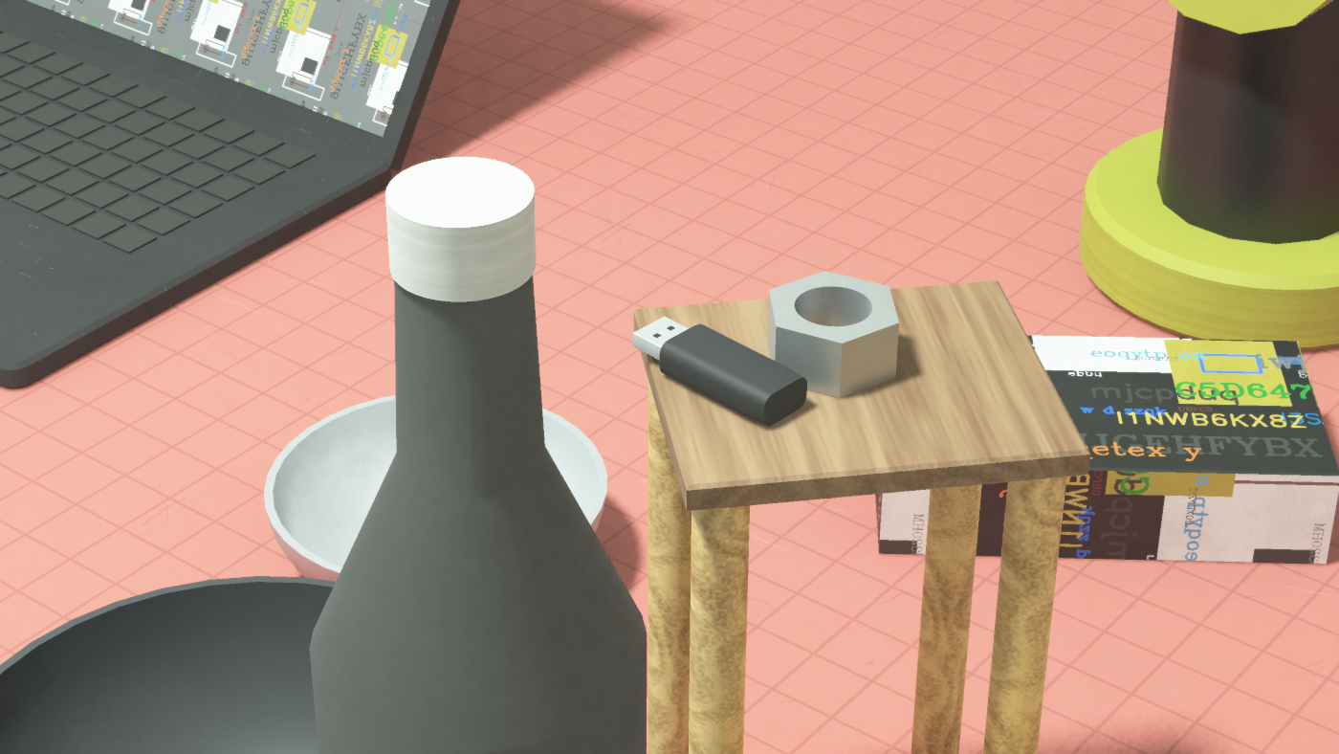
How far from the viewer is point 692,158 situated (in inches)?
46.65

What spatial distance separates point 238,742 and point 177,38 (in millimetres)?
503

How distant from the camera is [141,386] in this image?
1.021m

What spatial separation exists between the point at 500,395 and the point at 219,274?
1.873 feet

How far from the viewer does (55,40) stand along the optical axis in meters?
1.258

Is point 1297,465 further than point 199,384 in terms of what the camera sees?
No

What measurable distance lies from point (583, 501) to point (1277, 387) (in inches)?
10.13

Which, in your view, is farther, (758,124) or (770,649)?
(758,124)

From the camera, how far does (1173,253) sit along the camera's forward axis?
1.044 m

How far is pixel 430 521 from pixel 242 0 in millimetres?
703

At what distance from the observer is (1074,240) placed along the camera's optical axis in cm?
112.3

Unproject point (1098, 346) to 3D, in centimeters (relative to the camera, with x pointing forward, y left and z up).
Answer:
(97.5, -16.0, 1.1)

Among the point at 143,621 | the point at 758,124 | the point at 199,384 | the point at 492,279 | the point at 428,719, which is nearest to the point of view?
the point at 492,279

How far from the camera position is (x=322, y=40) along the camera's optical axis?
3.870ft

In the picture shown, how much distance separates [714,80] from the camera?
4.108 ft

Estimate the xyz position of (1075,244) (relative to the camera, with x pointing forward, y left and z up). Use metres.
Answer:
(1.120, -0.174, 0.057)

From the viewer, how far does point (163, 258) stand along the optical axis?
1.081 meters
